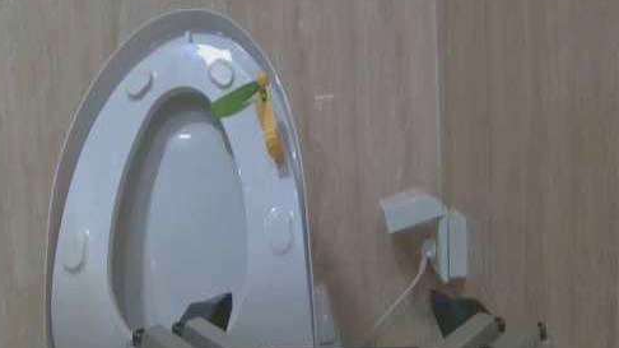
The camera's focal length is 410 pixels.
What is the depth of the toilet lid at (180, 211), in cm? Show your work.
Actual span ≈ 37.0 cm
Edge pixels: (49, 221), (304, 202)
Span in pixels = sqrt((304 - 49)^2 + (221 - 202)^2) = 256 px
Depth = focal length * actual span / span in pixels = 410 * 37.0 / 256 = 59.3 cm
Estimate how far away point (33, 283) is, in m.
0.947
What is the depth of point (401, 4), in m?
0.927
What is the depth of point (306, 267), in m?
0.570
